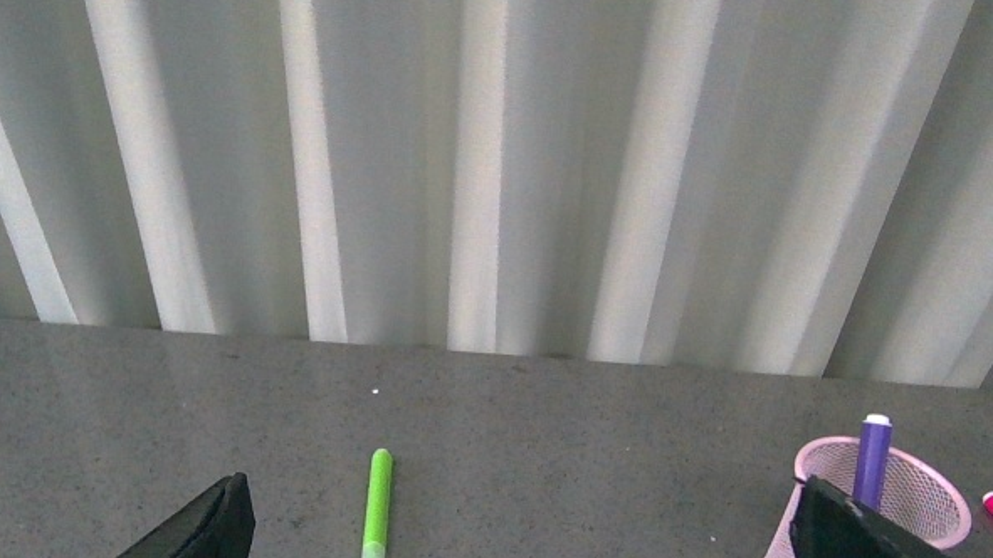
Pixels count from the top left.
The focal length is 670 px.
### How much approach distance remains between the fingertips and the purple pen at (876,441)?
9.6in

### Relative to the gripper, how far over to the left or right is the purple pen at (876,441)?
right 9.6in

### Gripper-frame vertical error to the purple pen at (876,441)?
down 6.7in

